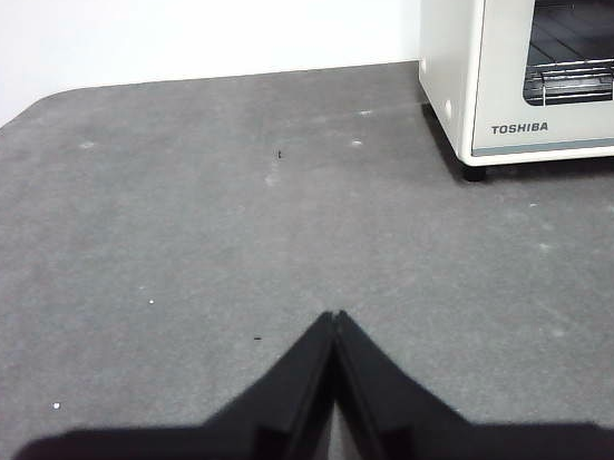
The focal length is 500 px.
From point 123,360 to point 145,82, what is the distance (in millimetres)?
515

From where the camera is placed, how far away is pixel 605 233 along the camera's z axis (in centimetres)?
33.5

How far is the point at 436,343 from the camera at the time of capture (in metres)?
0.27

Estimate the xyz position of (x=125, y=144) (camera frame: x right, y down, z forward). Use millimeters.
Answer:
(-187, -89, 533)

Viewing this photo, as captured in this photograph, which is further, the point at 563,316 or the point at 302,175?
the point at 302,175

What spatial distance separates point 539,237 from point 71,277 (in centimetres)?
31.7

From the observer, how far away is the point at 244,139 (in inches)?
20.36

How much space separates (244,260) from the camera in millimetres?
349

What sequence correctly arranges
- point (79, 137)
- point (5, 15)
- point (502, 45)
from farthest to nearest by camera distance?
point (5, 15), point (79, 137), point (502, 45)

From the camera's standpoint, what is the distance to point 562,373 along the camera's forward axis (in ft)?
0.81

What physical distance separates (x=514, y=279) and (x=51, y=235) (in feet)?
1.10

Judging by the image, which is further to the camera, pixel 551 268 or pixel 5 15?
pixel 5 15

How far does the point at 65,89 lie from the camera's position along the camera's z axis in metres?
0.70

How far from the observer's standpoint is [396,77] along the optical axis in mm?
637

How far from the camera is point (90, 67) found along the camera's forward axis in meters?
0.69

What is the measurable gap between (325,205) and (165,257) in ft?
0.41

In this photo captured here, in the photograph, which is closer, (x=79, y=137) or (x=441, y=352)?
(x=441, y=352)

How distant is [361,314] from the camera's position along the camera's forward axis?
0.966 feet

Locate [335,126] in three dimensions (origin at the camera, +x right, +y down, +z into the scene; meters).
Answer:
(0.030, -0.108, 0.524)

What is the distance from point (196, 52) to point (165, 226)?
368 millimetres

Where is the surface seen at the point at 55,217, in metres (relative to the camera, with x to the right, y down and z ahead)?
(-0.202, -0.010, 0.421)

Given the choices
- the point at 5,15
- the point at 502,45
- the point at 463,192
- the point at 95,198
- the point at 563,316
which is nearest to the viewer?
the point at 563,316

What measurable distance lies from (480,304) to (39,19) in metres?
0.65
